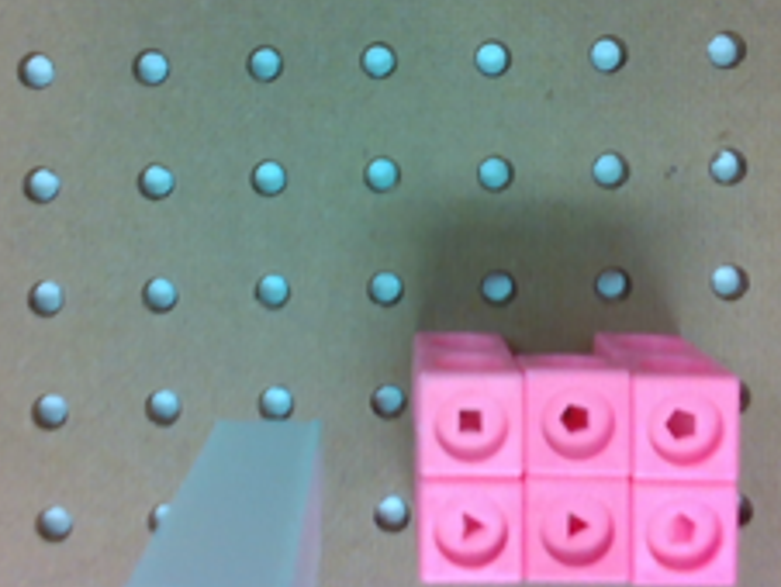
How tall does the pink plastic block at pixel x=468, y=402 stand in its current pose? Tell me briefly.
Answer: The pink plastic block at pixel x=468, y=402 stands 0.043 m high.
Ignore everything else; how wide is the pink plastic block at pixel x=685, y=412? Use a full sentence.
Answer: The span of the pink plastic block at pixel x=685, y=412 from edge to edge is 0.019 m.
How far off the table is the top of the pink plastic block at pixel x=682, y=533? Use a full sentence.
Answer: Measured up from the table, the highest point of the pink plastic block at pixel x=682, y=533 is at 0.041 m.
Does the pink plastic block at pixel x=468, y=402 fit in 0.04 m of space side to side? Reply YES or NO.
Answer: YES
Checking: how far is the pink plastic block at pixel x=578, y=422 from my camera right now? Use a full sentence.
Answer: The pink plastic block at pixel x=578, y=422 sits 0.201 m from the camera.
